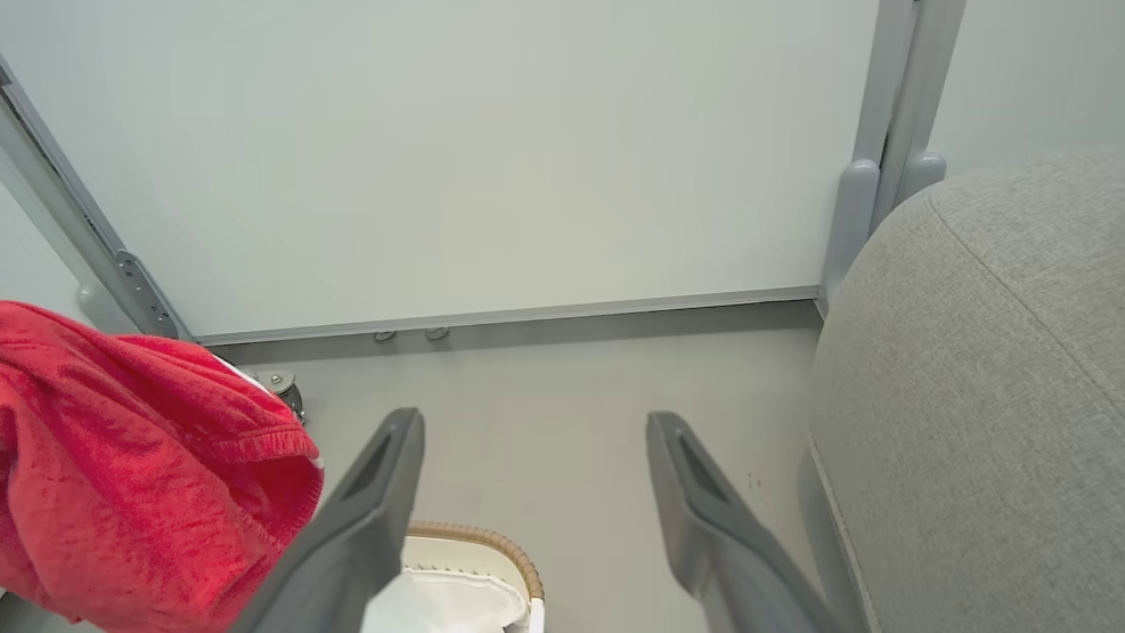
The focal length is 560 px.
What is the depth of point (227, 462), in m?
0.25
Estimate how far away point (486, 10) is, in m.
0.55
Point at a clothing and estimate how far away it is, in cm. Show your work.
Location: (107, 475)
Edge pixels: (6, 588), (134, 335)
Size in the image = √((134 − 6)² + (588 − 335)²) = 284 px
Real size ≈ 10.6 cm
Depth = focal length × real size / size in the image = 560 × 10.6 / 284 = 20.9 cm
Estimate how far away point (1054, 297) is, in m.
0.26
